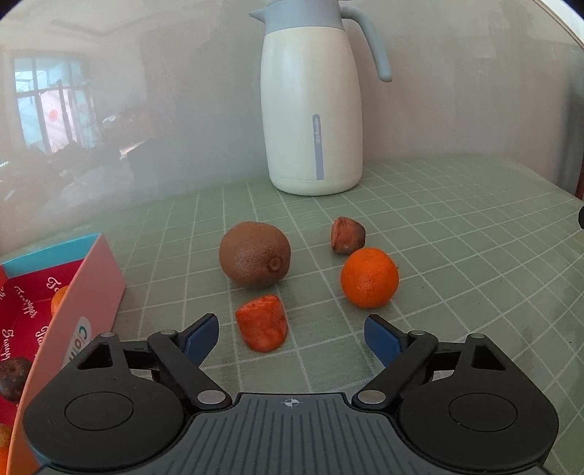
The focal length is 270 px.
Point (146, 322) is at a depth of 0.179 m.
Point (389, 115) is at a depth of 0.402 m.
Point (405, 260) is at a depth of 0.212 m.
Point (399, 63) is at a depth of 0.355 m.
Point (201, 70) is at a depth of 0.312 m.
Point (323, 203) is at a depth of 0.309 m.
